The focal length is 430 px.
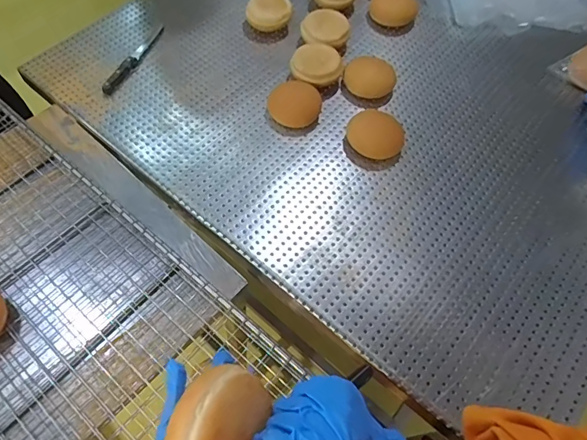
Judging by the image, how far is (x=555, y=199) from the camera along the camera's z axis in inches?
30.95

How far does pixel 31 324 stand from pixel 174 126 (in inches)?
15.89

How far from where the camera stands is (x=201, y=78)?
2.770ft

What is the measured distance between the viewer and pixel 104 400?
51.6 cm

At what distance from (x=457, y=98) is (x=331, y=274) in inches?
19.43

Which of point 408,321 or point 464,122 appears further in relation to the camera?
point 464,122

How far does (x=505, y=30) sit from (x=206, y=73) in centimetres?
65.4

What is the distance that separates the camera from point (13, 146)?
0.699 metres

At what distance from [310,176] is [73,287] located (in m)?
0.413

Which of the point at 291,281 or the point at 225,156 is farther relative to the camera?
the point at 225,156

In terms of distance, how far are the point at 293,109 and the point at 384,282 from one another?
0.351 metres

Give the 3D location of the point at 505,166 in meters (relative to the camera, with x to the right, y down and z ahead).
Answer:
(0.374, -0.096, 0.801)

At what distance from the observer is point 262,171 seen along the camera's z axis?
2.396 ft

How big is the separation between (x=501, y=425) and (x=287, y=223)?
1.290 feet

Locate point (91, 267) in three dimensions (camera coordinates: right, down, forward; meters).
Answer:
(-0.298, 0.071, 0.606)

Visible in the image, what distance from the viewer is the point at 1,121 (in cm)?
71.6

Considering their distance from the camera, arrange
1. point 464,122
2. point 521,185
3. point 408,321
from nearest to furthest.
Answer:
point 408,321 < point 521,185 < point 464,122

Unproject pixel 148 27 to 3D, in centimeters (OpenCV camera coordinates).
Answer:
(-30.5, -40.4, 87.7)

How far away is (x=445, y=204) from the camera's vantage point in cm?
74.1

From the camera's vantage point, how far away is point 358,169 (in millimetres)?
755

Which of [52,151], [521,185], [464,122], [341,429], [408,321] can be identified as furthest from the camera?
[464,122]

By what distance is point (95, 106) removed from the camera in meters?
0.764

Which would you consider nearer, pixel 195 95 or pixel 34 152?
pixel 34 152
